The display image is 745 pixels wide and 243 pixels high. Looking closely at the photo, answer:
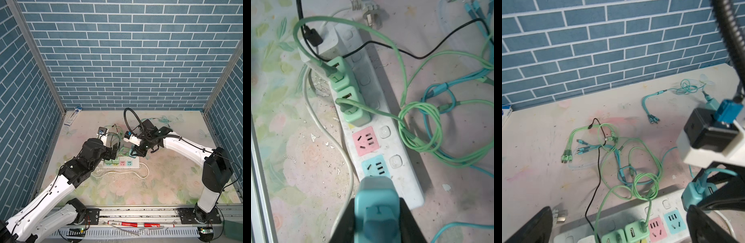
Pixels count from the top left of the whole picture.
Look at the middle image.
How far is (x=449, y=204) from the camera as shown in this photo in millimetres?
192

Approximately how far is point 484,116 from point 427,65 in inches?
4.45

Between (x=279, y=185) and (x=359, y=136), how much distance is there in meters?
0.187

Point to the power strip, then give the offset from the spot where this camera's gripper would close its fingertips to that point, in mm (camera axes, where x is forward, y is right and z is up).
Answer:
(406,184), offset (88, 45, -26)

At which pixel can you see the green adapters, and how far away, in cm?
(356, 113), 16.5 cm

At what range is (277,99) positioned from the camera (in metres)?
0.289

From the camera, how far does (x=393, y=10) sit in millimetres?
261

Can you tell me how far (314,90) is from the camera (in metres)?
0.272

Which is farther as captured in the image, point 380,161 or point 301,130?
point 301,130

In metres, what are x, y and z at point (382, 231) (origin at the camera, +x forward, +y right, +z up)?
(0.063, 0.005, -0.049)

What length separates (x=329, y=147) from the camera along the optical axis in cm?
24.7

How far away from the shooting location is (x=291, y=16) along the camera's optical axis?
0.315m

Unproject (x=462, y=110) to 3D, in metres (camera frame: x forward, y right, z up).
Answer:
(0.208, 0.138, 0.016)

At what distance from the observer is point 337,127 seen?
0.818ft

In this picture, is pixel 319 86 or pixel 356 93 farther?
pixel 319 86

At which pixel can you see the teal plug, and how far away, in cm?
[376,194], 7.2 cm

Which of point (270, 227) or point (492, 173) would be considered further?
point (270, 227)

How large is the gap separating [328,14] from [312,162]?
28.0 centimetres

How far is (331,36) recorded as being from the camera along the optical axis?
0.177 m

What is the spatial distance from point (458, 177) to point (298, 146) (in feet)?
0.909
